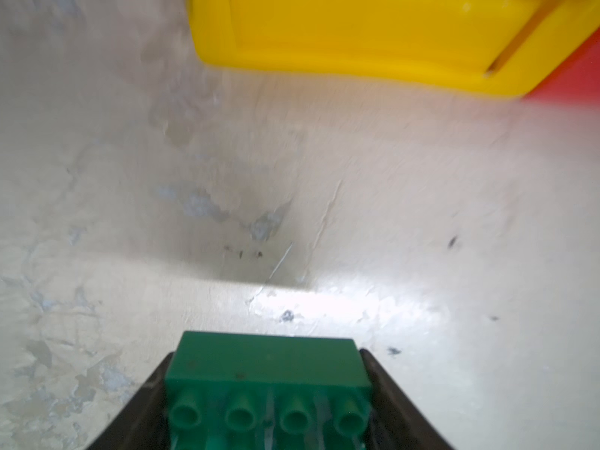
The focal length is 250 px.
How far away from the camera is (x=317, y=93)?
123 millimetres

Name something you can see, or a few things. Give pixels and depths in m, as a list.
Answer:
- green lego (266,366): 0.082 m

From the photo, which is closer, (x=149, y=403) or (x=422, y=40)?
(x=149, y=403)

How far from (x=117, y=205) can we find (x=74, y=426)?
5.92 inches

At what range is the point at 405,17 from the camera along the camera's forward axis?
3.19 inches

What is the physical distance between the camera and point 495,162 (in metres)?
0.14

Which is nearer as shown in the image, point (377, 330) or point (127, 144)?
point (127, 144)

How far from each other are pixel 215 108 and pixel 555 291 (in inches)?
7.89

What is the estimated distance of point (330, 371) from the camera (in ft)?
0.28

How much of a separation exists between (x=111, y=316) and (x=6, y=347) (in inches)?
3.06

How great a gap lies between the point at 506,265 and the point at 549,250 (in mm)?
21

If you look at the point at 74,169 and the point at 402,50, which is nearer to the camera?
the point at 402,50

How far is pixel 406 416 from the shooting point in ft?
0.23

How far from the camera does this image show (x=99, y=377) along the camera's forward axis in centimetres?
14.8

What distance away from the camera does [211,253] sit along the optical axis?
136 millimetres

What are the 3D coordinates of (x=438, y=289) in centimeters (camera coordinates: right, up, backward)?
(7.4, -3.3, -15.1)

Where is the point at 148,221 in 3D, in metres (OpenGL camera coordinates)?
(-0.085, 0.002, -0.130)

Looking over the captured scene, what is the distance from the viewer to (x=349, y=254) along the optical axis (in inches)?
5.61
